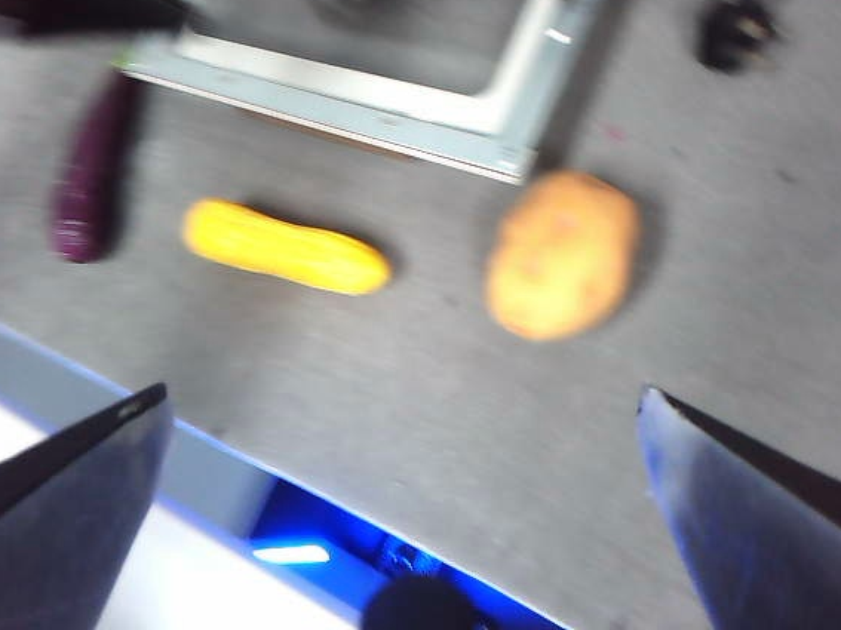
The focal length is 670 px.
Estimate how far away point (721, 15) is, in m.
0.343
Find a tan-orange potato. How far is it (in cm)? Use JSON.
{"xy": [565, 248], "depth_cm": 31.1}
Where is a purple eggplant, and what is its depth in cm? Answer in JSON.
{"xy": [88, 189], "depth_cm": 44.8}
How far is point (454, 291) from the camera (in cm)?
38.5
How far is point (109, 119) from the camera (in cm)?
46.6
